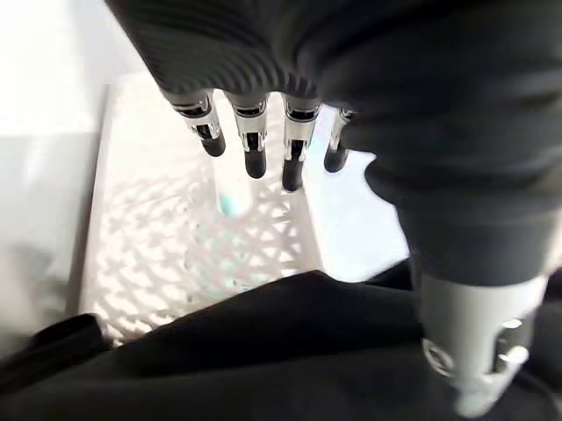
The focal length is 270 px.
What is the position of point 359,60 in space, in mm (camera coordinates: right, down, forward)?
(14, -33, 54)

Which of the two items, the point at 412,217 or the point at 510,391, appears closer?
the point at 412,217

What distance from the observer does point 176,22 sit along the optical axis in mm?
65

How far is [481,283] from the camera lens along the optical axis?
0.217ft

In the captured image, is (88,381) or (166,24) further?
(88,381)

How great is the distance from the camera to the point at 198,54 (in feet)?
0.24

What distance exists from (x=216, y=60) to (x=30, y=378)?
0.17 meters

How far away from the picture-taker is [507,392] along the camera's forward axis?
0.12m

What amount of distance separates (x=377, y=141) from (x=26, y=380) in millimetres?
190

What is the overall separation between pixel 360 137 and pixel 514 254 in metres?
0.04

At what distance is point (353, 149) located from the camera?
7.3 centimetres

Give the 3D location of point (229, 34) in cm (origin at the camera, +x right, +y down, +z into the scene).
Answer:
(-1.4, -4.6, 6.6)

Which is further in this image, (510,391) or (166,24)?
(510,391)

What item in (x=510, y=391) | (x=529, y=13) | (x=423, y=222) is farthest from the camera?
(x=510, y=391)

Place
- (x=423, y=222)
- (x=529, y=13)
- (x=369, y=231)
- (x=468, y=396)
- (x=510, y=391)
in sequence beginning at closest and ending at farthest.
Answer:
(x=529, y=13), (x=423, y=222), (x=468, y=396), (x=510, y=391), (x=369, y=231)

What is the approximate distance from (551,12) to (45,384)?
8.69 inches

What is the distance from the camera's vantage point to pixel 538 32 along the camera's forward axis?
1.60 inches

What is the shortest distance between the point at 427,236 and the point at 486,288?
1.8 centimetres

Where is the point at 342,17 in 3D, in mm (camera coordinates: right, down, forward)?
(10, -38, 49)

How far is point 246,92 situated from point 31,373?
16.9 centimetres

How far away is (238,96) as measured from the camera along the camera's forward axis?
0.297ft

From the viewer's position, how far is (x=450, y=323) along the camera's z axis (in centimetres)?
7.6

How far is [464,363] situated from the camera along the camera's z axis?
0.08 metres
